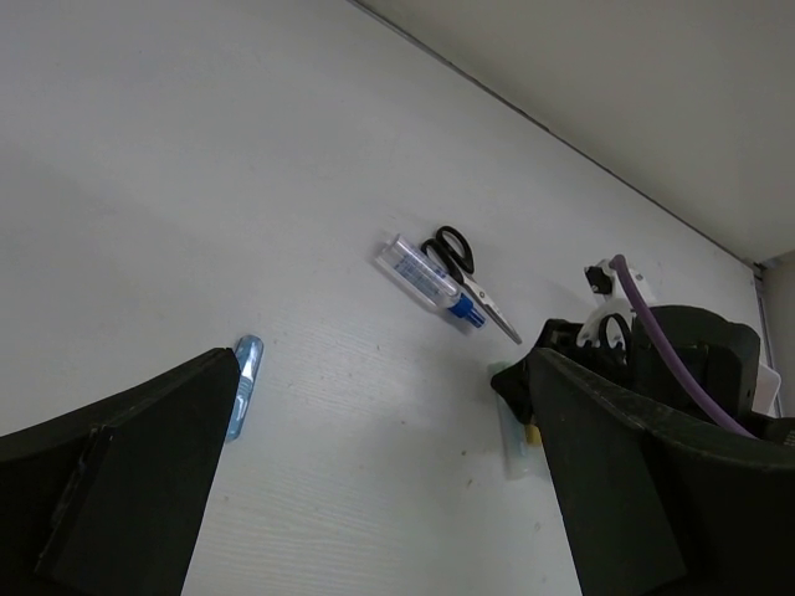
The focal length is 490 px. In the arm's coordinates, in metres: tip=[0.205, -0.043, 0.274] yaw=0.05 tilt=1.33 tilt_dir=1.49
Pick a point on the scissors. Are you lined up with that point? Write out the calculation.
Scissors: at (460, 266)
Going straight down, the gripper lands at: (232, 451)
Offset right in the image: about 0.217 m
Offset up in the image: about 0.206 m
Image right, in the arm's axes = (cos(yaw), sin(yaw)) = (cos(0.05), sin(0.05)) = (0.999, 0.050)
Image up, in the arm's axes = (-sin(yaw), cos(yaw)) = (-0.050, 0.999)
Move = offset right * image right + offset up * image up = 0.217 * (0.999, 0.050) + 0.206 * (-0.050, 0.999) = (0.206, 0.217) m
Goal = tip + move = (0.205, -0.043) + (0.206, 0.217) = (0.411, 0.174) m
Distance to move = sqrt(0.206^2 + 0.217^2) = 0.299 m
Lined up (within 0.02 m)? 0.299 >= 0.02, so no
